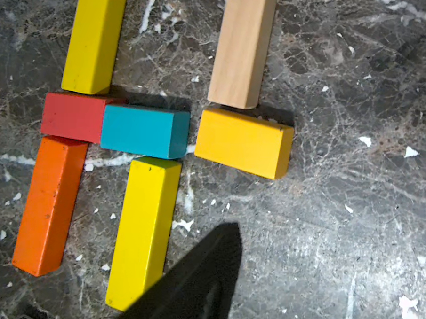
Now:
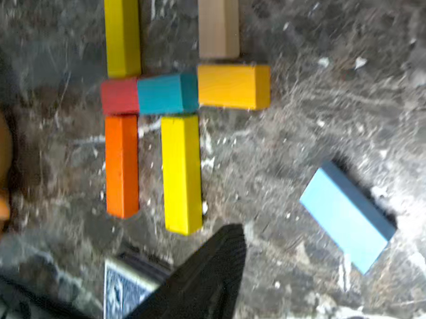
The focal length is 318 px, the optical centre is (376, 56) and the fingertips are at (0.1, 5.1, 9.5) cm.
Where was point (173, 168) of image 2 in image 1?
[139, 226]
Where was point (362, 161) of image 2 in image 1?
[393, 263]
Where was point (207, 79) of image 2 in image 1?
[215, 128]
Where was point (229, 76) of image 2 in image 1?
[247, 133]
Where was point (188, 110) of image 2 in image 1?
[171, 156]
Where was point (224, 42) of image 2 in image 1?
[246, 88]
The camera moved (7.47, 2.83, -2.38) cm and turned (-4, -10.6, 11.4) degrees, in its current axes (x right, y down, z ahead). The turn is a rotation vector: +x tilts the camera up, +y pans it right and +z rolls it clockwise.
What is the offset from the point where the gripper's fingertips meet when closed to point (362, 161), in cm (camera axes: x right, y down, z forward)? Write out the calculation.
Same point in image 1: (393, 263)
Lens distortion: small
Corrected for the turn = (393, 263) rotated by (4, 10.6, -11.4) degrees = (490, 227)
Shift in x = 490 − 362 = 128 px
Pixels from centre = 490 − 376 = 114 px
Depth = (focal length × move right − pixels from centre × move ahead) / shift = (318 × 7.47 − 114 × (-2.38)) / 128 = (2375.46 − (-271.32)) / 128 = 2646.78 / 128 = 20.7 cm
Right of the camera ≈ -0.9 cm
Down from the camera ≈ 6.3 cm
Offset = (right, down, depth) − fingertips = (-0.9, 6.3, 20.7) − (0.1, 5.1, 9.5) = (-1.0, 1.2, 11.2) cm
Between the fingers? no
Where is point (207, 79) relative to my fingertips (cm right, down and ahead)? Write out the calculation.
Same point in image 1: (215, 128)
Lens distortion: small
Corrected for the turn = (215, 128) rotated by (4, 10.6, -11.4) degrees = (298, 123)
Shift in x = 298 − 207 = 91 px
Pixels from centre = 298 − 376 = -78 px
Depth = (focal length × move right − pixels from centre × move ahead) / shift = (318 × 7.47 − (-78) × (-2.38)) / 91 = (2375.46 − 185.64) / 91 = 2189.82 / 91 = 24.1 cm
Right of the camera = (x − centre x) × depth / focal length = (207 − 376) × 24.1 / 318 = -12.8 cm
Down from the camera = (y − centre y) × depth / focal length = (79 − 56) × 24.1 / 318 = 1.7 cm
Offset = (right, down, depth) − fingertips = (-12.8, 1.7, 24.1) − (0.1, 5.1, 9.5) = (-12.9, -3.4, 14.6) cm
Between the fingers? no
